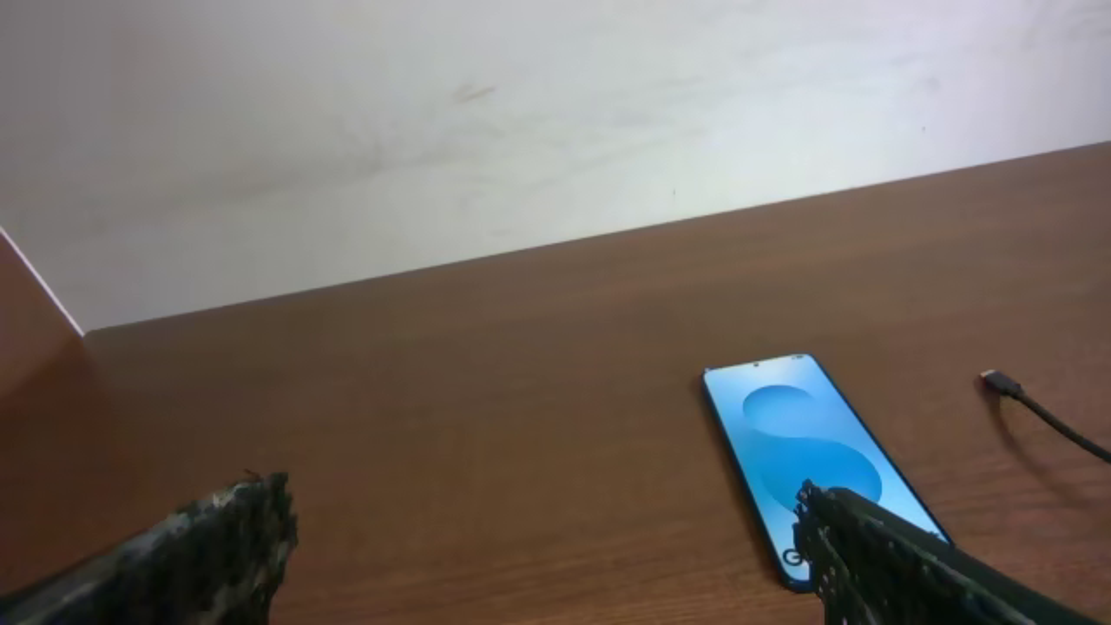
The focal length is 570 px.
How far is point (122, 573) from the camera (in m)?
0.06
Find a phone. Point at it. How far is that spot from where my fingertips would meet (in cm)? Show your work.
Where the fingertips would meet: at (550, 512), depth ≈ 9.5 cm
Phone: at (801, 436), depth ≈ 31.4 cm
Forward = object depth − fingertip depth = 31.4 − 9.5 = 21.9 cm
Right of the fingertips ≈ 13.8 cm
Down from the fingertips ≈ 3.5 cm
Straight-line distance = √(forward² + right² + down²) = √(21.9² + 13.8² + 3.5²) = 26.1 cm
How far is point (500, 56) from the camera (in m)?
0.54
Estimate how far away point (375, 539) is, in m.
0.32
